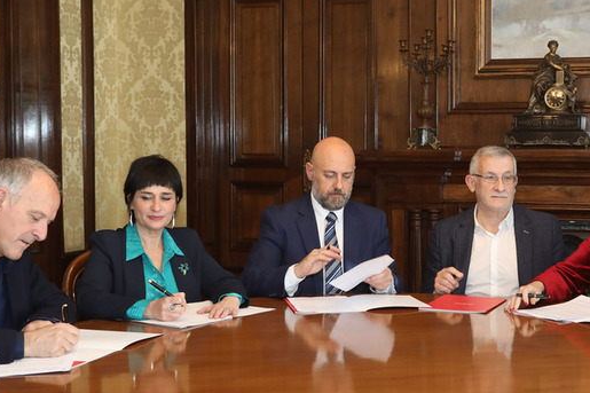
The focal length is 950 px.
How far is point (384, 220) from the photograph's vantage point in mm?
3625

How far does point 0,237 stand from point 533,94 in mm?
3156

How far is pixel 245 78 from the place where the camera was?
6.21 m

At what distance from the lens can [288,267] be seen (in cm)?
326

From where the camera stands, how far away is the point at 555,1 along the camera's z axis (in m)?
4.98

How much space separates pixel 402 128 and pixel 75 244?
7.25 feet

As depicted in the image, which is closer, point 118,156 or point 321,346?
point 321,346

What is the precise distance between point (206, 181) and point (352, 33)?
1.34 meters

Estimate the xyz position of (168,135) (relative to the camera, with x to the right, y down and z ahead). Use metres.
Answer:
(-0.82, -0.40, 6.44)

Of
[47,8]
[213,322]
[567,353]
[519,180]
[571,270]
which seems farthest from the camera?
[47,8]

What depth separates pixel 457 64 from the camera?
5.15m

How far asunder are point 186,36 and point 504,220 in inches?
129

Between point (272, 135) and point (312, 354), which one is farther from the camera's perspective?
point (272, 135)

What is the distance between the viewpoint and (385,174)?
5095mm

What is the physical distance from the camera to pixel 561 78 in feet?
15.5

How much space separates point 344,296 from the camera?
9.96 ft

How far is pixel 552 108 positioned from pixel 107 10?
3.14 m

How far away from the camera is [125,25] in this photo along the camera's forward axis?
6506 millimetres

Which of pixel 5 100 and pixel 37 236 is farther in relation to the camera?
pixel 5 100

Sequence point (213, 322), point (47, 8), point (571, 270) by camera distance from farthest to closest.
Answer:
point (47, 8) → point (571, 270) → point (213, 322)

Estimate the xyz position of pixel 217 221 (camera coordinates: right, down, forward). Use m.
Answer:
(-0.50, 0.17, 6.30)

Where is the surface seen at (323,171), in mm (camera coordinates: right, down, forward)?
(105, -91, 3474)

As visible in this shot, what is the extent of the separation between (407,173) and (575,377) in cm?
317
